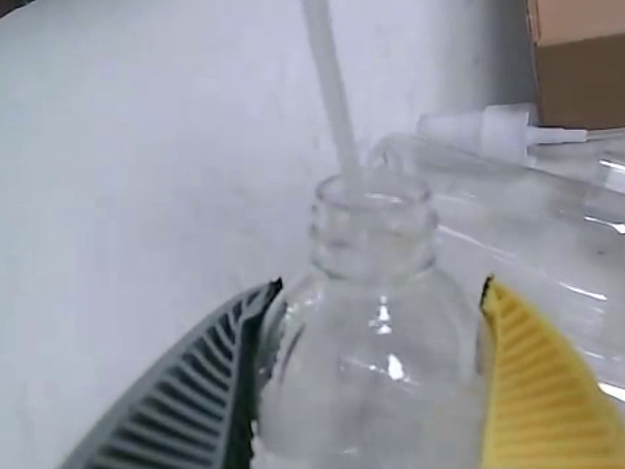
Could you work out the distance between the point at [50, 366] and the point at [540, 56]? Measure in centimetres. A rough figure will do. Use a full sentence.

The distance from the point at [50, 366] to the point at [540, 56] is 22 centimetres.

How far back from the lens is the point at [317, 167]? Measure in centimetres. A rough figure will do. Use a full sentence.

Measured from the camera, the point at [317, 167] is 25 centimetres away.

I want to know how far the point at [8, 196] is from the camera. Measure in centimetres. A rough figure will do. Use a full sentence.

The depth of the point at [8, 196] is 31 centimetres.

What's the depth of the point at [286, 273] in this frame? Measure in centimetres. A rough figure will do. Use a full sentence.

The camera sees the point at [286, 273] at a depth of 23 centimetres.

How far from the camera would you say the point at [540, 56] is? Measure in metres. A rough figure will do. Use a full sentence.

The distance between the lens and the point at [540, 56] is 0.18 metres.

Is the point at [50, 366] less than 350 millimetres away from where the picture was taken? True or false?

True.

